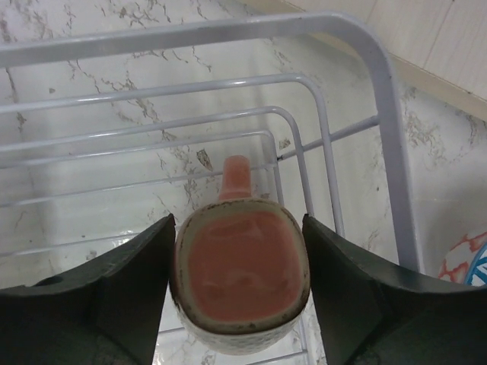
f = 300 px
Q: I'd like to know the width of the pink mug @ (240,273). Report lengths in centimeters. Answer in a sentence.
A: Side to side, the width of the pink mug @ (240,273) is about 5.0 cm.
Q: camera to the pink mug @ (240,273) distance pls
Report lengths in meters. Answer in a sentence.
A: In camera coordinates, the pink mug @ (240,273) has a depth of 0.100 m.
